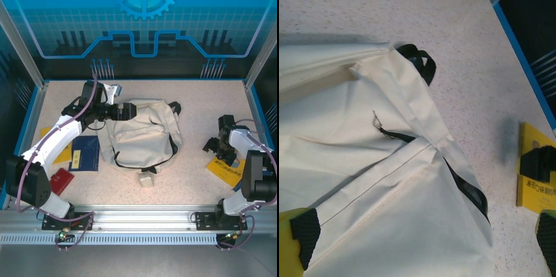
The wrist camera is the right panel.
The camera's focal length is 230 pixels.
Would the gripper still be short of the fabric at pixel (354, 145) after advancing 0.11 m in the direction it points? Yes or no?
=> yes
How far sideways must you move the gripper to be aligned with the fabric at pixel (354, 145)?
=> left by 8.8 cm
